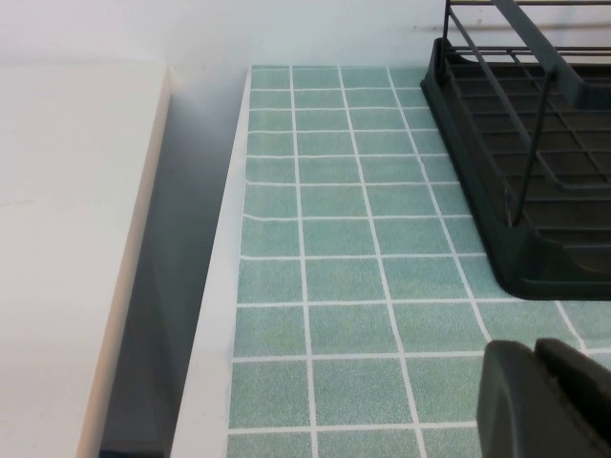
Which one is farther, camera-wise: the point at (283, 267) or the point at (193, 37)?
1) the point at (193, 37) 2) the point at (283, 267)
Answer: 1
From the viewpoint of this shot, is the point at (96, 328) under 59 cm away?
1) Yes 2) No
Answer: 1
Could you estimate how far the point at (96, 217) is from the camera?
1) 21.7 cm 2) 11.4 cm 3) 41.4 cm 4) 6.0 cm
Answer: 3
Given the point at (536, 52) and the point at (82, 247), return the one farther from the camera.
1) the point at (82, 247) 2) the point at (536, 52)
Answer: 1
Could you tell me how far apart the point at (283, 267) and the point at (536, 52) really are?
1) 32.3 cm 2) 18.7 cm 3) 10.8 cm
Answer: 2
